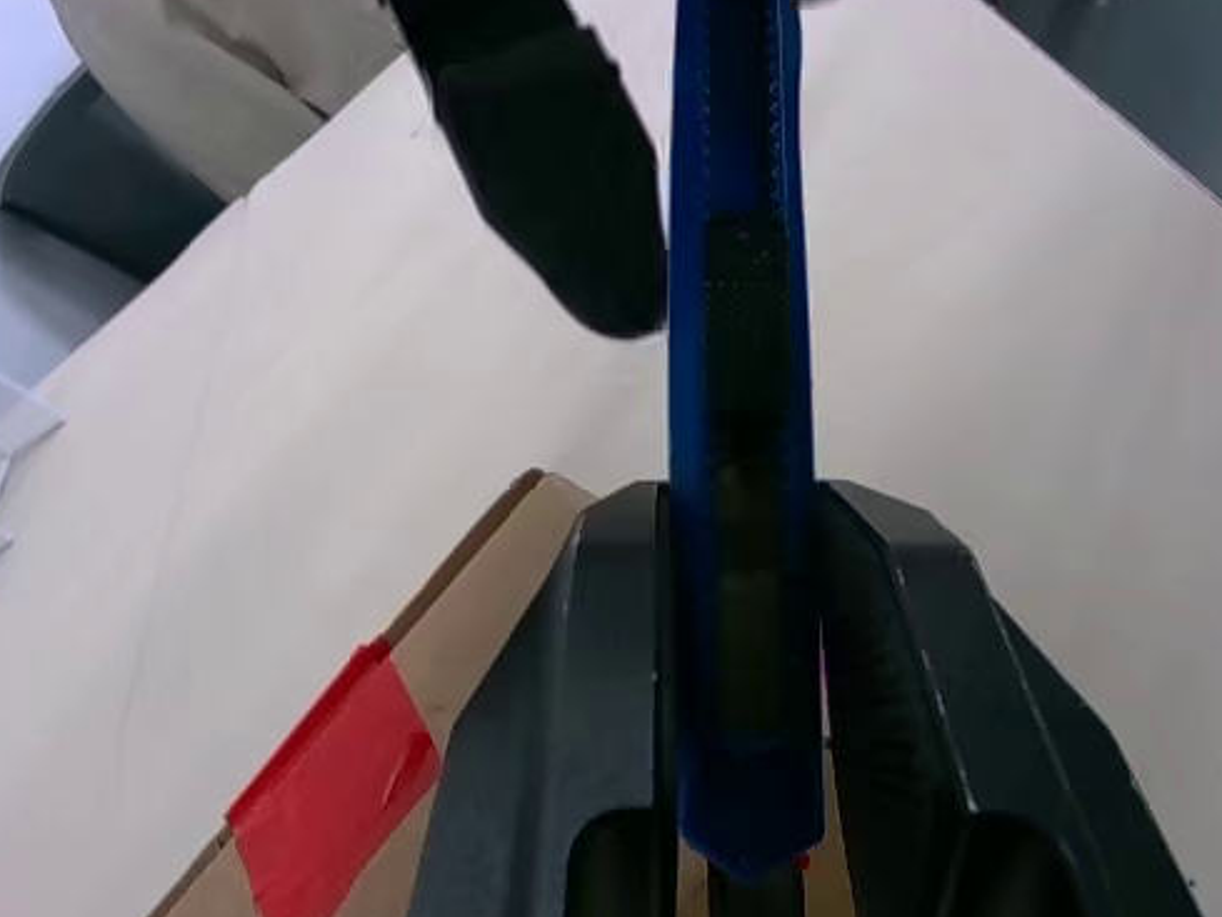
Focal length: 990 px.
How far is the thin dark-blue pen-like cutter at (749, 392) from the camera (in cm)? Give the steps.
Real span ≈ 1.3 cm
Opposite edges: (670, 394), (810, 391)
Apparent span = √((810 - 670)² + (394 - 391)²) = 140 px
Distance from the camera = focal length × real span / apparent span = 990 × 1.3 / 140 = 9.2 cm
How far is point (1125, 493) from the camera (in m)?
0.235
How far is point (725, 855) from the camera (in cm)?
8.9
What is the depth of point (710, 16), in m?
0.107
